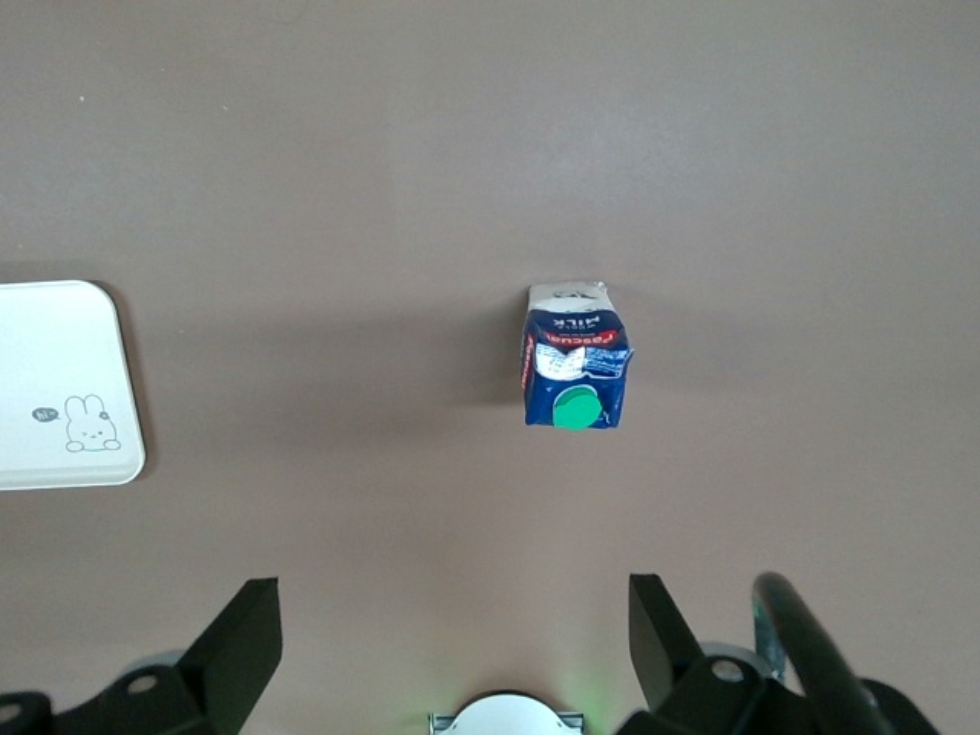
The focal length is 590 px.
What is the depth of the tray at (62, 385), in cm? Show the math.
True size ≈ 22.6 cm
Edge pixels: (72, 280), (72, 486)
Size in pixels = 486 - 280 = 206 px
Distance from the camera = focal length · true size / size in pixels = 590 · 22.6 / 206 = 64.7 cm
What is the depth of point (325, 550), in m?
0.664
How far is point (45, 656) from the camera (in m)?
0.708
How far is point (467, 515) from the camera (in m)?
0.650
